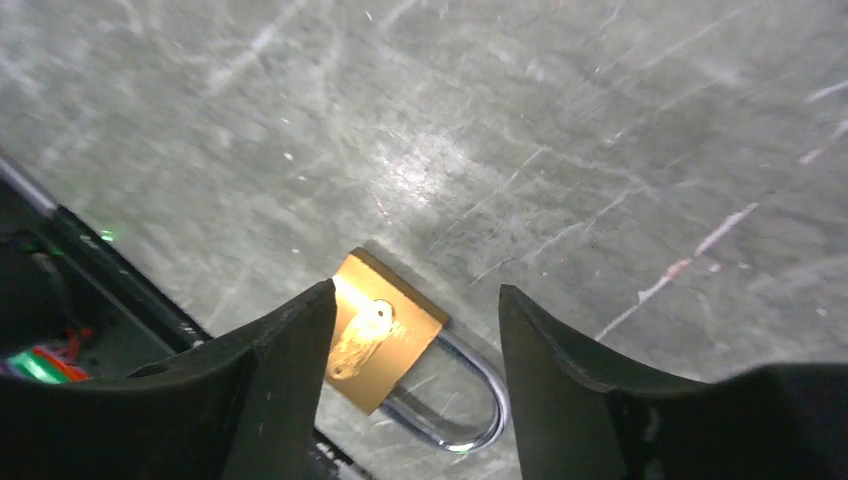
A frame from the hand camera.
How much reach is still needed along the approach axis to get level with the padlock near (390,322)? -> 10 mm
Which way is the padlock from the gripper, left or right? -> left
